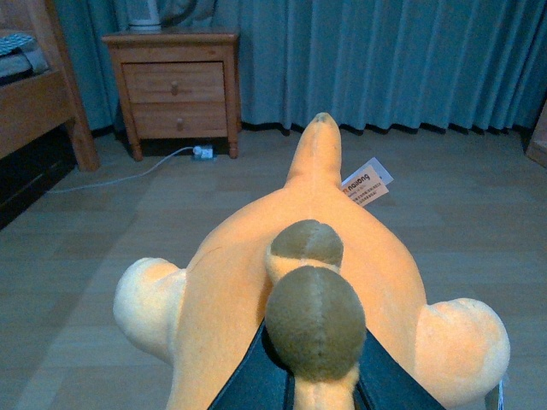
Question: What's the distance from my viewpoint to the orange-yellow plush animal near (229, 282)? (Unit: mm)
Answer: 129mm

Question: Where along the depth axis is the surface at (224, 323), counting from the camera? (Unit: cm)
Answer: 11.6cm

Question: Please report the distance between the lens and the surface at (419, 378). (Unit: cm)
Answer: 14.0cm

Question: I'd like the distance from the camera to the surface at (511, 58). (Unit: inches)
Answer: 60.2in

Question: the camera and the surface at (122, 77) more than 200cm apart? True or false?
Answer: False

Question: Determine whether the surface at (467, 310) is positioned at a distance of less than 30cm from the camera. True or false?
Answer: True

